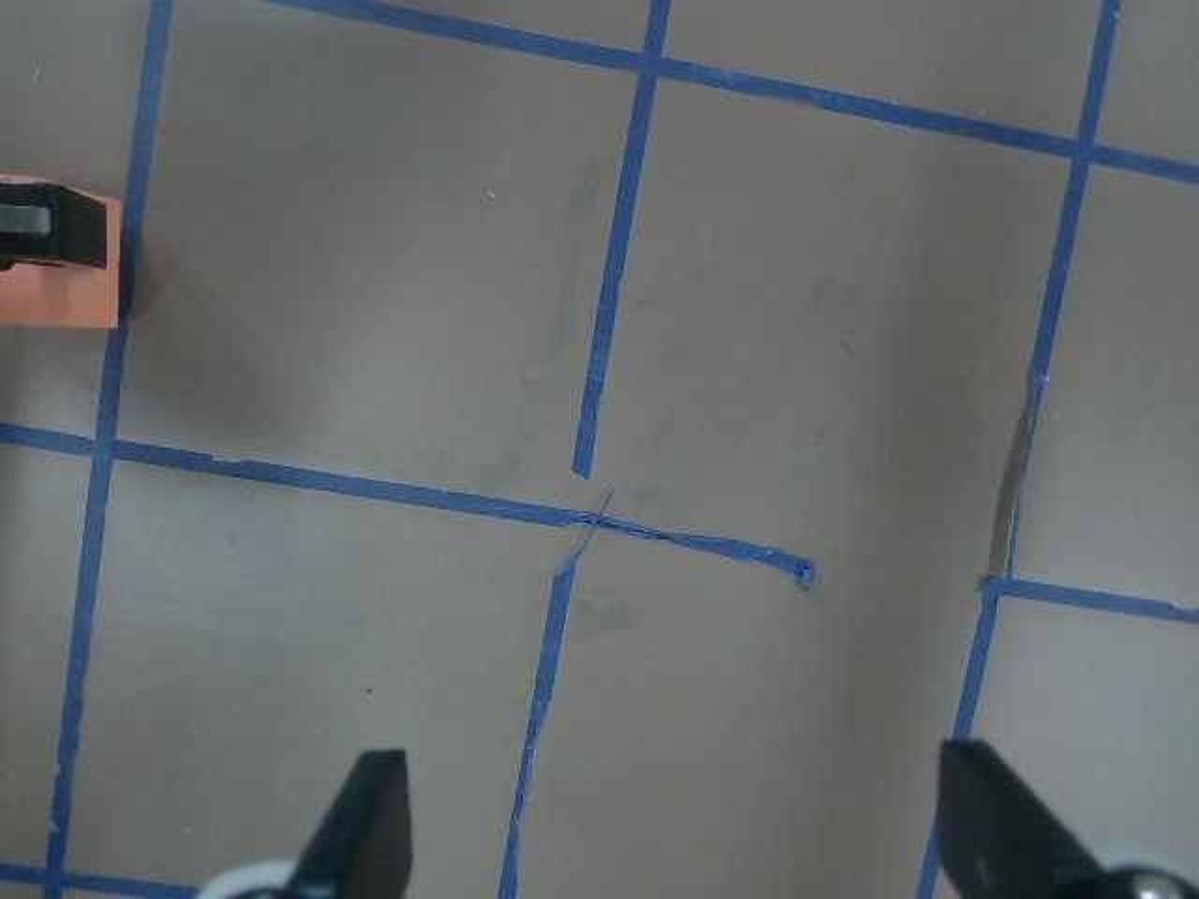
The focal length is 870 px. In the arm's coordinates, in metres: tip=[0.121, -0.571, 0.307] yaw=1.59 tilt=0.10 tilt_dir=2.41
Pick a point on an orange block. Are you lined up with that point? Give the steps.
Orange block: pixel (40, 294)
Going straight down, the gripper lands at: (589, 534)
Error right in the image ≈ -0.263 m
Error up in the image ≈ 0.127 m
Image right, in the arm's axes = (cos(yaw), sin(yaw)) = (cos(1.59), sin(1.59)) = (-0.019, 1.000)
Image up, in the arm's axes = (-sin(yaw), cos(yaw)) = (-1.000, -0.019)
Move = error right × image right + error up × image up = -0.263 × (-0.019, 1.000) + 0.127 × (-1.000, -0.019) = (-0.122, -0.265) m
Target = tip + move = (0.121, -0.571) + (-0.122, -0.265) = (-0.001, -0.836) m
Distance to move = √((-0.122)² + (-0.265)²) = 0.292 m
Lined up (within 0.02 m)? 0.292 ≥ 0.02, so no
